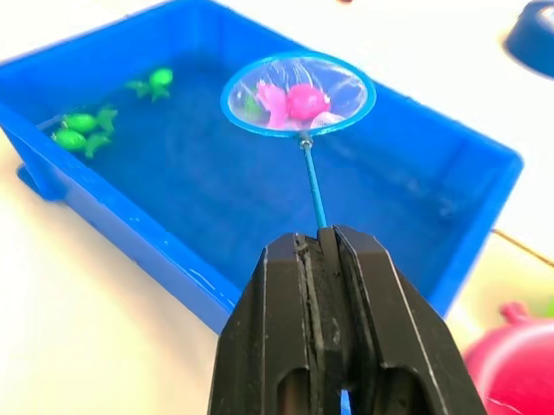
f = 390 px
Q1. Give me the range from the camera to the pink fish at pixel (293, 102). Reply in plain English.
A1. That's 189 millimetres.

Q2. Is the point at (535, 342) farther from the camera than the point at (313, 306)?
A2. yes

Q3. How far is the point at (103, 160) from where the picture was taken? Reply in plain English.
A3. I'd estimate 291 millimetres.

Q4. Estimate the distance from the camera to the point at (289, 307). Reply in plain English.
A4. I'd estimate 62 millimetres.

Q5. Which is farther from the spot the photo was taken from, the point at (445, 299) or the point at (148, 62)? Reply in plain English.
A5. The point at (148, 62) is further away.

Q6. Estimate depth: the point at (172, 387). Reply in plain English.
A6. Its depth is about 216 millimetres.

